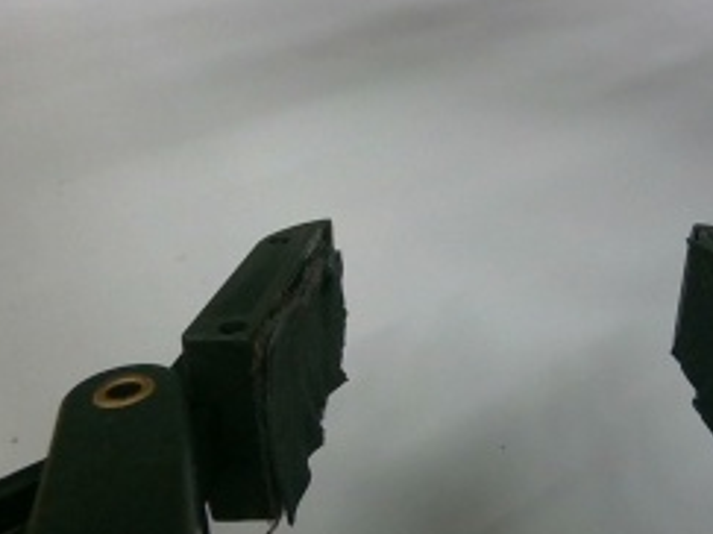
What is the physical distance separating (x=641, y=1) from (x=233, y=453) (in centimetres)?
29.3

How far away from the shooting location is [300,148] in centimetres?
23.2

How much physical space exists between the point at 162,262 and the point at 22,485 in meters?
0.14

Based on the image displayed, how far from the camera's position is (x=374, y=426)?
16.1 cm

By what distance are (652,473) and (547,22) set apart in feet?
0.68

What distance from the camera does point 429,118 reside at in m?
0.24

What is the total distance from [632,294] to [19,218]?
194mm

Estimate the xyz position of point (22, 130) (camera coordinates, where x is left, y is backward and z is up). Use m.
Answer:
(0.120, -0.251, 0.050)

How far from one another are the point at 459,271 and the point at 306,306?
0.11 m

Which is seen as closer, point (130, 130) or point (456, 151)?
point (456, 151)

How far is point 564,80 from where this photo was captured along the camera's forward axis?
0.808 ft

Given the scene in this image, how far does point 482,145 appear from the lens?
0.739 feet

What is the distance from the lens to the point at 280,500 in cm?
7.9

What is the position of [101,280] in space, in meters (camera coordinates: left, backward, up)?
(0.074, -0.201, -0.004)

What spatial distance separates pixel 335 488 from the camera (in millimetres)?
152

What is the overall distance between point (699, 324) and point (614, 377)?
7.8 centimetres

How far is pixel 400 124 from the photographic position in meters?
0.24

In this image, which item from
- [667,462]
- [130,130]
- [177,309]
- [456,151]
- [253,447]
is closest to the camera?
[253,447]

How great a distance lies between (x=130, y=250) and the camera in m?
0.21

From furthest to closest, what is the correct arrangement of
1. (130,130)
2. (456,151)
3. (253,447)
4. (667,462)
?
(130,130) → (456,151) → (667,462) → (253,447)

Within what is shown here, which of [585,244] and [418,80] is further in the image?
[418,80]

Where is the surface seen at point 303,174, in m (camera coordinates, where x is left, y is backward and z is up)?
(0.017, -0.223, 0.032)

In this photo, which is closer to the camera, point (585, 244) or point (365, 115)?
point (585, 244)
